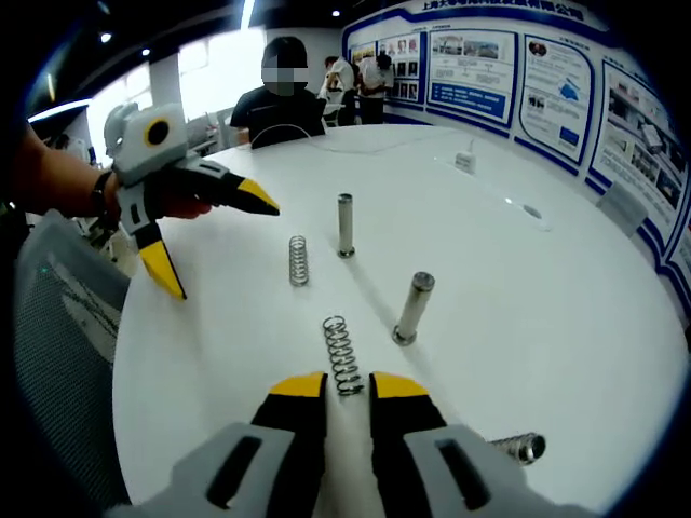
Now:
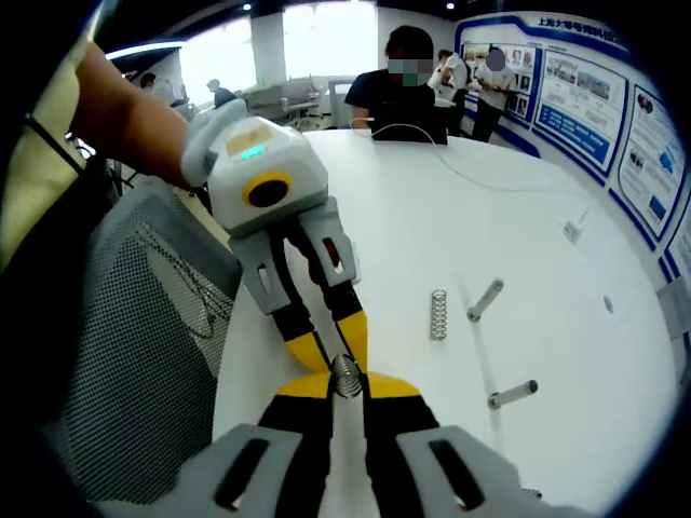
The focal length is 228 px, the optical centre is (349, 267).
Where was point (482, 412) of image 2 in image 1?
[388, 354]
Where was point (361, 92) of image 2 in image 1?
[243, 111]
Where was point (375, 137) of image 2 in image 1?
[253, 146]
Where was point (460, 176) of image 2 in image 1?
[333, 152]
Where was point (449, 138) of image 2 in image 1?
[328, 129]
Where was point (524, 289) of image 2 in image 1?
[410, 217]
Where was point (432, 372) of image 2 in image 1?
[300, 321]
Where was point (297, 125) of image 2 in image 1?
hidden
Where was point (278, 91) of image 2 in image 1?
hidden
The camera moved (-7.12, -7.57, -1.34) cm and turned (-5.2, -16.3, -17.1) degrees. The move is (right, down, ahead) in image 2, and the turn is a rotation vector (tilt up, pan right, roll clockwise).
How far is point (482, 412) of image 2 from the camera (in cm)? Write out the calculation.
In image 1: (388, 354)
Lens distortion: too large to triangulate
Estimated depth ≈ 14.8 cm
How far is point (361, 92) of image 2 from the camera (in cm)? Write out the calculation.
In image 1: (243, 111)
Lens distortion: too large to triangulate
Estimated depth ≈ 75.8 cm
